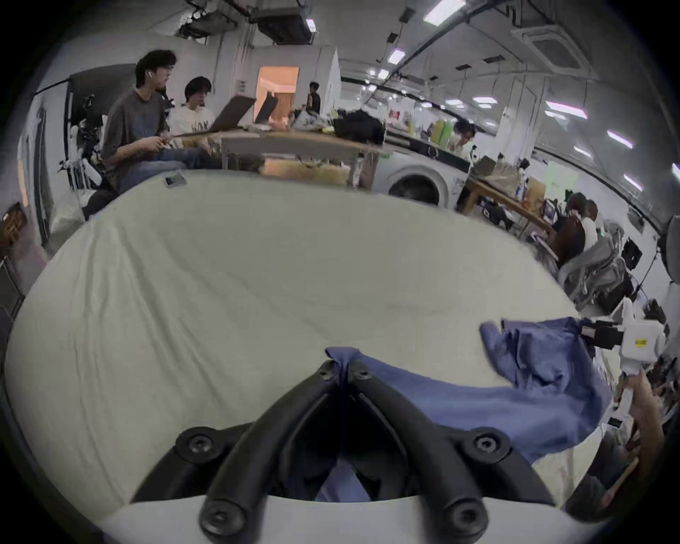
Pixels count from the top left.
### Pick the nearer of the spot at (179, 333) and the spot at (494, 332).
The spot at (179, 333)

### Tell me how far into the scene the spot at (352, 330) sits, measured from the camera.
268 millimeters

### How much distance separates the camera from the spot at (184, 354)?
182 millimeters

